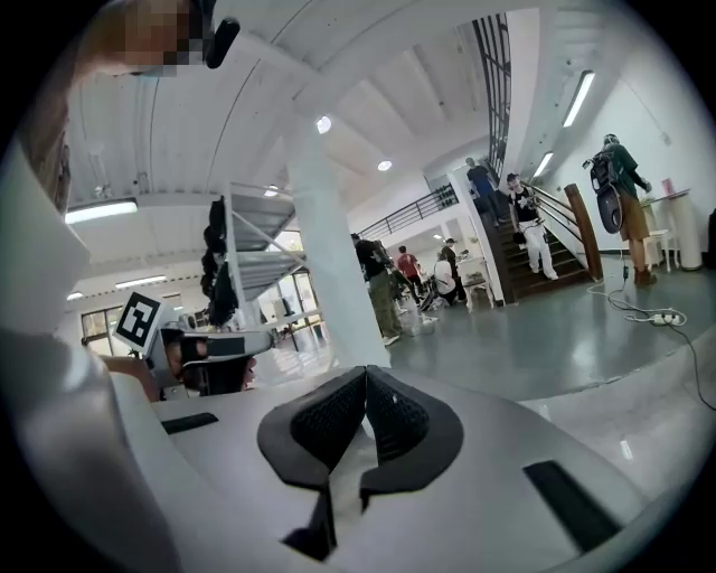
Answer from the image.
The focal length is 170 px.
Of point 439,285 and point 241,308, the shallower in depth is point 241,308.
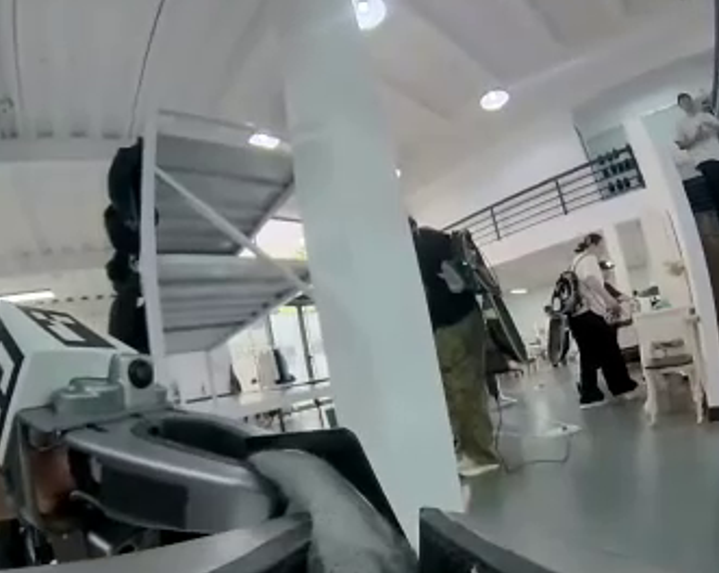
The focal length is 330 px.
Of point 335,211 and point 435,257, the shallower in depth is point 335,211.
